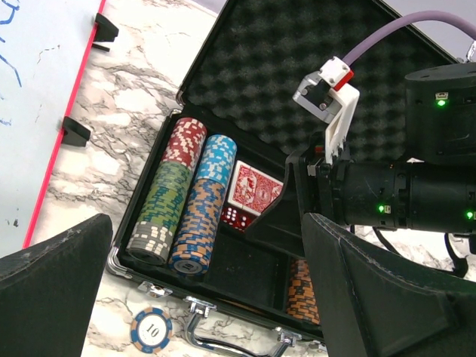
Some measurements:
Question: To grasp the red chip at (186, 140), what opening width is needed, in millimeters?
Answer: 38 mm.

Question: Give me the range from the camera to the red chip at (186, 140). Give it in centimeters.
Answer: 37.0 cm.

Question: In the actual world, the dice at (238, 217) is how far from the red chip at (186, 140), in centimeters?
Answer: 10.8 cm.

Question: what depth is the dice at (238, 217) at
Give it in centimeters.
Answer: 38.4 cm.

